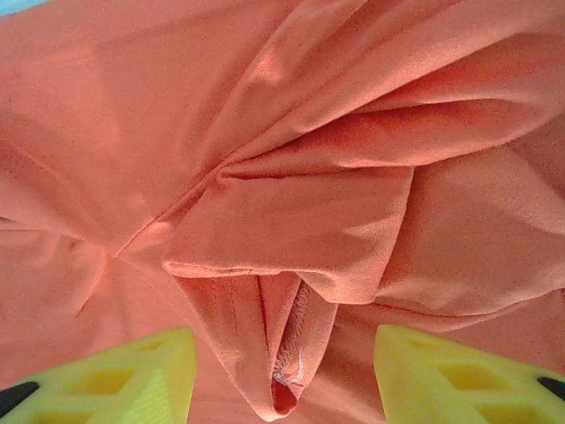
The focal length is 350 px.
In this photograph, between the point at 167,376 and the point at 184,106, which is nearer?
the point at 167,376

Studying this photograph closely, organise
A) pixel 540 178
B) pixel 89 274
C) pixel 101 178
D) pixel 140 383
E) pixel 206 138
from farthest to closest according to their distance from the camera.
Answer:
pixel 89 274 > pixel 101 178 > pixel 206 138 > pixel 540 178 > pixel 140 383

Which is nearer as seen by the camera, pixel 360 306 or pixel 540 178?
pixel 540 178

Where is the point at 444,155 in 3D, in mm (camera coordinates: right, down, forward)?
(46, -16, 96)

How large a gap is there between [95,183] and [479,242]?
0.152 meters

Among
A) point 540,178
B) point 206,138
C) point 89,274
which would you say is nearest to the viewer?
point 540,178

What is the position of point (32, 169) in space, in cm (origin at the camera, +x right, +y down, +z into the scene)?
(-11.4, -2.0, 15.8)

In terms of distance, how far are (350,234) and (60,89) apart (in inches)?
5.33

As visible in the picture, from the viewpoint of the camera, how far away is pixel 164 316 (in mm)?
167

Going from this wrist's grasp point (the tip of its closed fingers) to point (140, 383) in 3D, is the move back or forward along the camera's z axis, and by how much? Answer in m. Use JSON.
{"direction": "back", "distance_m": 0.029}

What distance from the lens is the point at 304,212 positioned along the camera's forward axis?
0.107 metres

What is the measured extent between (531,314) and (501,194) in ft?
0.147

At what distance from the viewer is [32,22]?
143 millimetres

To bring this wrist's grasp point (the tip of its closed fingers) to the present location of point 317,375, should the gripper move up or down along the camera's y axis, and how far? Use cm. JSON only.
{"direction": "down", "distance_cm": 3.2}

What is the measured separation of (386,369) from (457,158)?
0.210 ft

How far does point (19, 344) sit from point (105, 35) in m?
0.193

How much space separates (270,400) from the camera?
0.123 metres

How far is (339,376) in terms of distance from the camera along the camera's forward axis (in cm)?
13.8

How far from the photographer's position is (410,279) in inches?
4.40

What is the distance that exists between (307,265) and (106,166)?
3.99 inches

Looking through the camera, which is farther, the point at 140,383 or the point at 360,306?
the point at 360,306

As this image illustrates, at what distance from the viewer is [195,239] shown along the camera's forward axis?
0.115 m

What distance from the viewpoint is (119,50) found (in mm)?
132

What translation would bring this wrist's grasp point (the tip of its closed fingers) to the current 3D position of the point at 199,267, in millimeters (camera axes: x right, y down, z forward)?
(-27, -18, 19)

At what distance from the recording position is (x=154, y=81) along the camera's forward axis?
131 mm

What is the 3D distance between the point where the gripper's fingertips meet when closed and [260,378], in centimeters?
3.9

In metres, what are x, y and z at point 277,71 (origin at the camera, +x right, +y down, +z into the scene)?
(0.000, -0.043, 0.104)
